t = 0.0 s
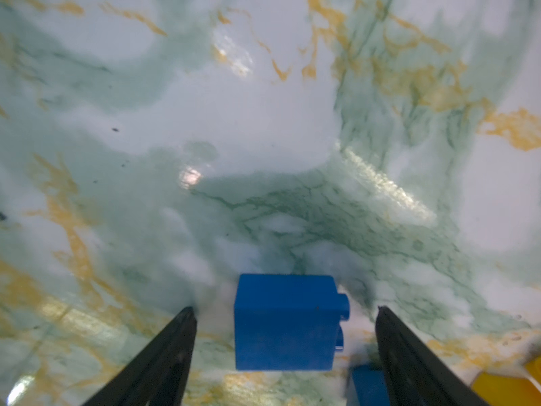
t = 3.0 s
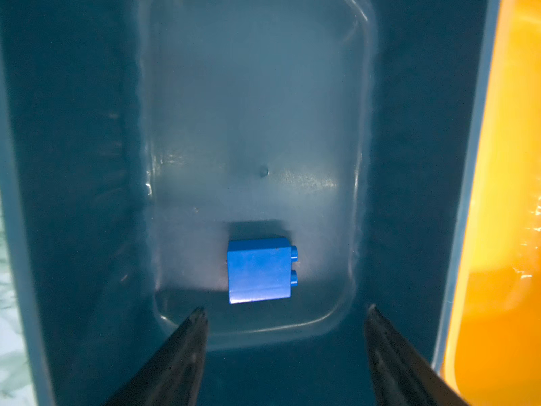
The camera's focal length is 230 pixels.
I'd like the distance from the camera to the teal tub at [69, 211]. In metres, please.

0.089 metres.

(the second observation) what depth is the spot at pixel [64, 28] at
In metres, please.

0.081 metres.

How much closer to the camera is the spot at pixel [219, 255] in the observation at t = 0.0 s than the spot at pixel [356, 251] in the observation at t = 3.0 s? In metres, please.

0.068 metres.

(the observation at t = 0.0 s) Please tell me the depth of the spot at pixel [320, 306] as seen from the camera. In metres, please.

0.083 metres.

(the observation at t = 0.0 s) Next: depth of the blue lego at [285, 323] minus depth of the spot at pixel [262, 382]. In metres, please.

-0.039 metres.

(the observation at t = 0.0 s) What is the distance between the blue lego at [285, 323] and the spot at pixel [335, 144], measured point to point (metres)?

0.062 metres.

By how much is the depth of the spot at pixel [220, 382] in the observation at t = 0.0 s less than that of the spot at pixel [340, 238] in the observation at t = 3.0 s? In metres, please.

0.036 metres.

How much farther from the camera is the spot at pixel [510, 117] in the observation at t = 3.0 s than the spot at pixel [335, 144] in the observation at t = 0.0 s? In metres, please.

0.084 metres.

